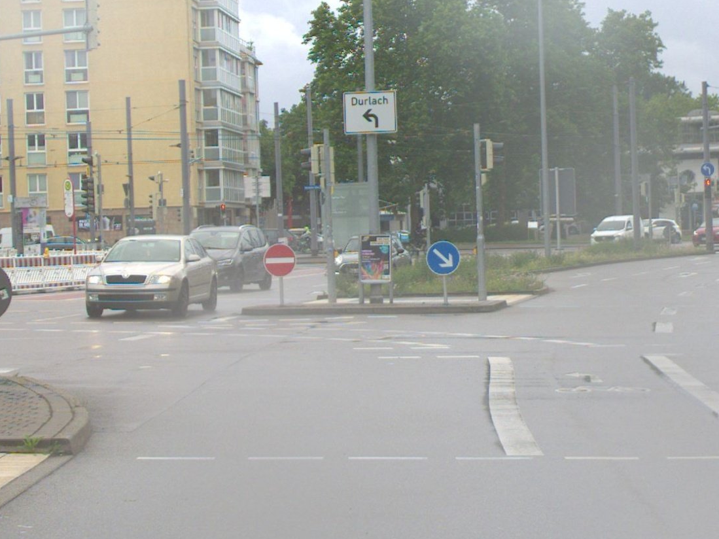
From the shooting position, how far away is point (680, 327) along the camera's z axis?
32.6 m

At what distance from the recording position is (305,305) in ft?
130

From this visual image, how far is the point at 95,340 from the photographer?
1199 inches

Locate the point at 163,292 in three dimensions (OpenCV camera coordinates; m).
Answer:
(-3.46, 0.41, 39.61)

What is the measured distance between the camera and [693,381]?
22202 mm

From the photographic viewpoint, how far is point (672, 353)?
2651cm

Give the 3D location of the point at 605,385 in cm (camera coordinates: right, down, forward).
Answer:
(235, 111, 2148)

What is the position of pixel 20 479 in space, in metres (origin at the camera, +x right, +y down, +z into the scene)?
(-2.08, 1.28, 13.74)

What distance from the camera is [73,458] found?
588 inches

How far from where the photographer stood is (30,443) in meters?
15.0

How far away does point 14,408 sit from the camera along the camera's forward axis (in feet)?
58.5

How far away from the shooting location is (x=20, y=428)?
52.1 feet
